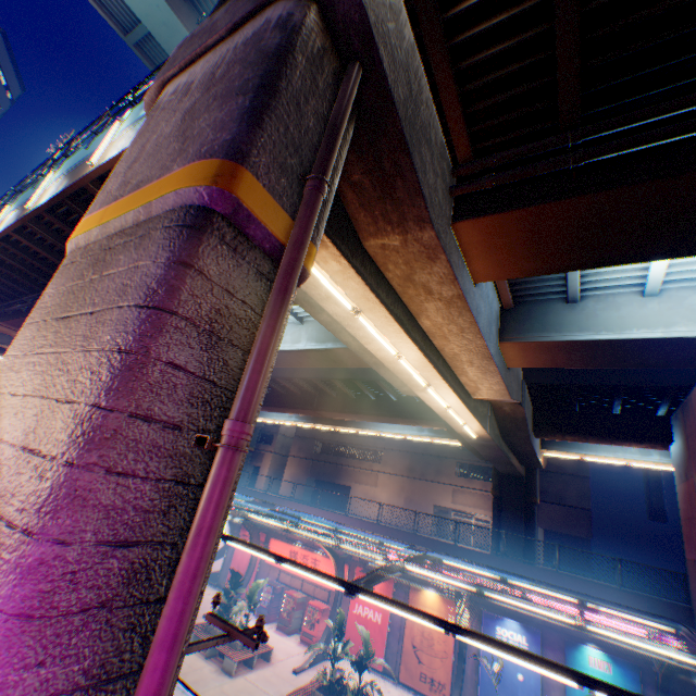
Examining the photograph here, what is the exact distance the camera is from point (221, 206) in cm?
306

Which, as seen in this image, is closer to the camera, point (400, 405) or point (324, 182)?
point (324, 182)

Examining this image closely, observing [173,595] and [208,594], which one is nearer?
[173,595]

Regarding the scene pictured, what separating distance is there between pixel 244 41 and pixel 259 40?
1.49 feet

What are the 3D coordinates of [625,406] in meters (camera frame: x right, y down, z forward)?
(14.00, 2.93, 17.53)

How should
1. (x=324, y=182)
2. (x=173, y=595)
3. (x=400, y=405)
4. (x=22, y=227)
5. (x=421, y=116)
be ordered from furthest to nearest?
1. (x=400, y=405)
2. (x=22, y=227)
3. (x=421, y=116)
4. (x=324, y=182)
5. (x=173, y=595)

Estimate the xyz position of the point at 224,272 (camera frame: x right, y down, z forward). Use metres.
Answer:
(-1.09, -0.67, 3.09)

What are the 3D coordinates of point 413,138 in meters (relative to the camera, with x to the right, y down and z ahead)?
(1.00, -3.19, 5.30)

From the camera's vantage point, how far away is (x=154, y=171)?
12.4 feet

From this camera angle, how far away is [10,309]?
21.1 m

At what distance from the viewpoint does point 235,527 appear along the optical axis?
90.6 ft

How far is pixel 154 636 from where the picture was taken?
227 centimetres

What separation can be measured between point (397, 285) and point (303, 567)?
25.5ft

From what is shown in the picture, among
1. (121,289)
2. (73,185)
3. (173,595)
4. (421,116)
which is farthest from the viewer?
(73,185)

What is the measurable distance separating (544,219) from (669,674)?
16655 mm

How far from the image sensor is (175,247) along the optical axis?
288cm

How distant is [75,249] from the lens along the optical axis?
429 cm

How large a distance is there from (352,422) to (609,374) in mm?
20471

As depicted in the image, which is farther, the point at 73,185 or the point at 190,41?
the point at 73,185

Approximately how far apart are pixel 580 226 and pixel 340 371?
18354 mm

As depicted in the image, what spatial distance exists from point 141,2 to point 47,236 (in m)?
13.9

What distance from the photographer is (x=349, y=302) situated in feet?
25.0

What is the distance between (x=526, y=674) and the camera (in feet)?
52.2
